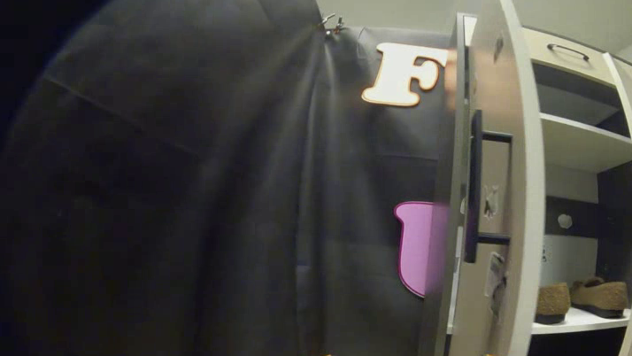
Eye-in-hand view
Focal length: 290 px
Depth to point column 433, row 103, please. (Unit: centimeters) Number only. 78.1
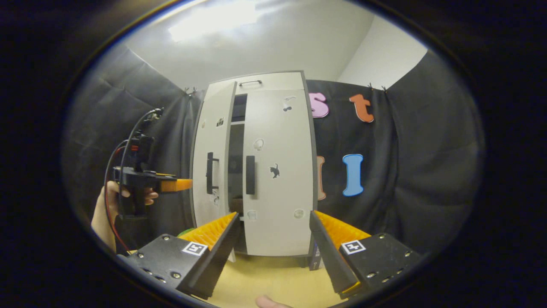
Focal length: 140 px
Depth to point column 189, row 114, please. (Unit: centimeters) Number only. 87.7
